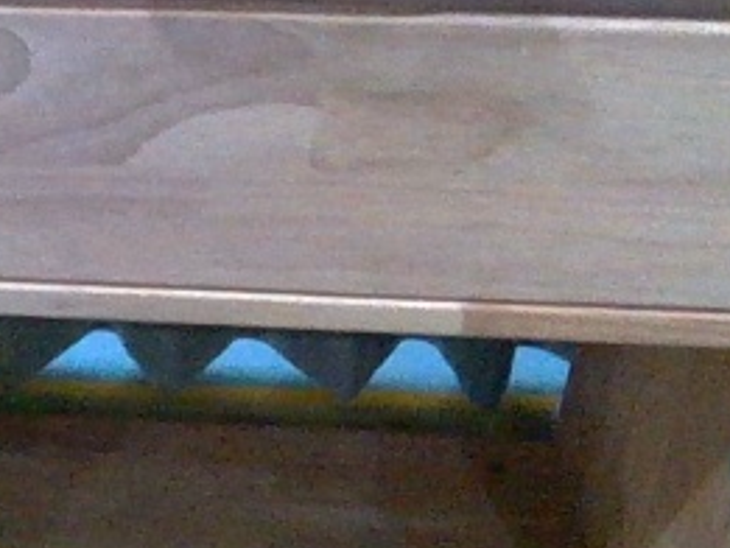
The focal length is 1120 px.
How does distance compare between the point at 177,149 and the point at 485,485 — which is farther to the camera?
the point at 485,485

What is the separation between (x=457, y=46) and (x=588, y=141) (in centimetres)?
6.8

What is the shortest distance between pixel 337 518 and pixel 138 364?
0.228m

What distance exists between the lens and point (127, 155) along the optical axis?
17.73 inches

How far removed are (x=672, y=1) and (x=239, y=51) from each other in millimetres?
161

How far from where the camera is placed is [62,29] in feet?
1.359

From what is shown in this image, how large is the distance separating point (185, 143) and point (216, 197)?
0.028m

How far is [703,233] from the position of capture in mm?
487

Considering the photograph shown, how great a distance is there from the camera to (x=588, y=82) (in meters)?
0.441

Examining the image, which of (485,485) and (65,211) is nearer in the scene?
(65,211)

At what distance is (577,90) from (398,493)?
0.568 m

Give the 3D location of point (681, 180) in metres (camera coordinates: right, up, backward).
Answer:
(0.125, 0.038, -0.470)

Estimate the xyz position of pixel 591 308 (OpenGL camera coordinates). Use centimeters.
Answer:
(9.6, -1.4, -50.8)

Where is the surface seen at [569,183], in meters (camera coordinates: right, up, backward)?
(0.081, 0.037, -0.468)

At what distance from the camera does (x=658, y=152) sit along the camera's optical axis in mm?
461

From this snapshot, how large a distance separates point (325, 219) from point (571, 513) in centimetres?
54.9

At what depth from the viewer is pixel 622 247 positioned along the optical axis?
0.489 m

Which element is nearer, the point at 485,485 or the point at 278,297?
the point at 278,297

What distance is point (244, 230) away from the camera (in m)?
0.476

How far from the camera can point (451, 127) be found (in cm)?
45.0

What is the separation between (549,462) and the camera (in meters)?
0.996
